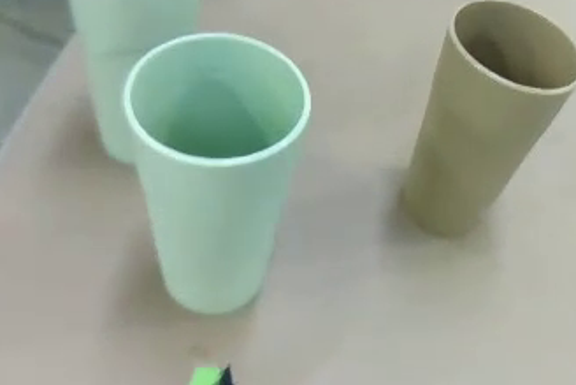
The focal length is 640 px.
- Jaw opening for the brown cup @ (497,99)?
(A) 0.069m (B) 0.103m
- A
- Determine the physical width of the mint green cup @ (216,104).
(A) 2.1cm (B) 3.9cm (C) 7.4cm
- C
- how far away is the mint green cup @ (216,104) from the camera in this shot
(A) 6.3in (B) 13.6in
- B
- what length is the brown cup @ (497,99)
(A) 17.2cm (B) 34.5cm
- A
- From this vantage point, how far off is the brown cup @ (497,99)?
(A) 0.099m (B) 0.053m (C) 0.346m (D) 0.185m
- C
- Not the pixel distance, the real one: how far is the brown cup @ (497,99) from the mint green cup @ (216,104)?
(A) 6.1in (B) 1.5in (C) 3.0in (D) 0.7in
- A
